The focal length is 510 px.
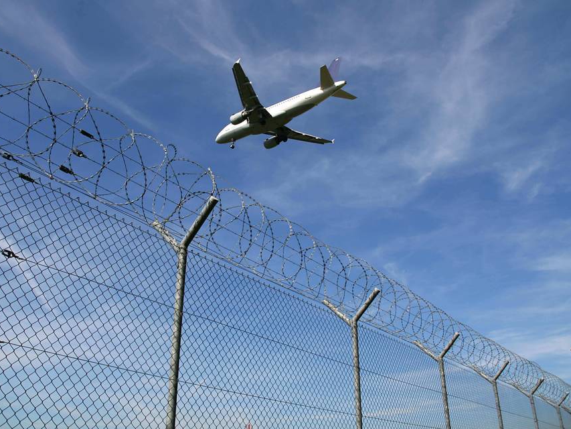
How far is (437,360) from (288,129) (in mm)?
16085

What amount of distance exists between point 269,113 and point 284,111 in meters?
1.23

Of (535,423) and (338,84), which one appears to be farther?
(338,84)

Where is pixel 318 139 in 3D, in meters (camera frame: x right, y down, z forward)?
(1.63, -3.76, 25.41)

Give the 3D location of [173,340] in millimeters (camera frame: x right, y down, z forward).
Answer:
(-948, 1057, 4289)

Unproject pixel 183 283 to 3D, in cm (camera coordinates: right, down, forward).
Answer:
(-91, 61, 452)

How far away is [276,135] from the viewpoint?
23.4 meters

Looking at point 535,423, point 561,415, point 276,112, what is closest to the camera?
point 535,423

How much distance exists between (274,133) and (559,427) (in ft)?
51.3

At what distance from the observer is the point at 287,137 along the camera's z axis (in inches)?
937

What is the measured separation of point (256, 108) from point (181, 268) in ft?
54.1

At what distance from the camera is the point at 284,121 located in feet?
74.3

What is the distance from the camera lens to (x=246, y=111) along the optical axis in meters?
20.3

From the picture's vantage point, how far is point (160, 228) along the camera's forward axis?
15.5ft

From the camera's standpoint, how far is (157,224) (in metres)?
4.75

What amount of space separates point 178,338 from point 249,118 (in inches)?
683

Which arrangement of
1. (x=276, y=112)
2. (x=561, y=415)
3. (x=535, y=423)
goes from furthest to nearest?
1. (x=276, y=112)
2. (x=561, y=415)
3. (x=535, y=423)

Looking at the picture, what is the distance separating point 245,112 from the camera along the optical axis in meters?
20.3

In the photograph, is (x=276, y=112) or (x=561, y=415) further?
(x=276, y=112)

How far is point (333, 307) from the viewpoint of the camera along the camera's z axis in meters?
6.85

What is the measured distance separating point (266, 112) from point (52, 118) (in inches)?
672

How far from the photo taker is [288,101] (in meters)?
23.0
